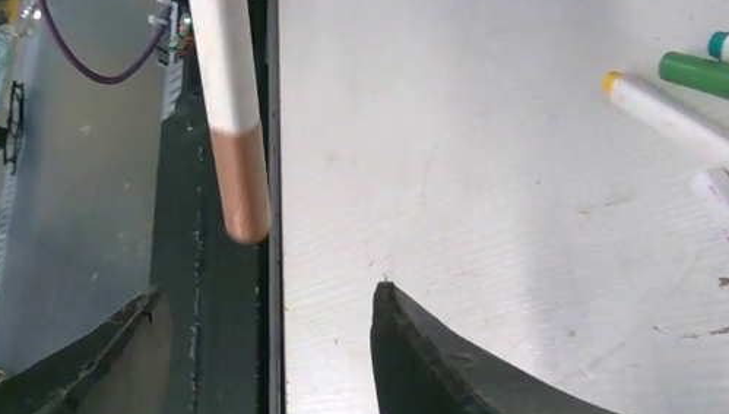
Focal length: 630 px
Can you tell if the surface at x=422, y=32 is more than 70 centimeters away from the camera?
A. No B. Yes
A. No
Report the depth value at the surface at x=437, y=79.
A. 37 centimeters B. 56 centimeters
A. 37 centimeters
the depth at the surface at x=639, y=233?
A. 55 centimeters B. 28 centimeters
B. 28 centimeters
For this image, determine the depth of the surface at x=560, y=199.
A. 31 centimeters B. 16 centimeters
A. 31 centimeters
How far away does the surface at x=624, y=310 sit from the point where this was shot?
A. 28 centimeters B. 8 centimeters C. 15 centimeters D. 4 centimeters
A. 28 centimeters
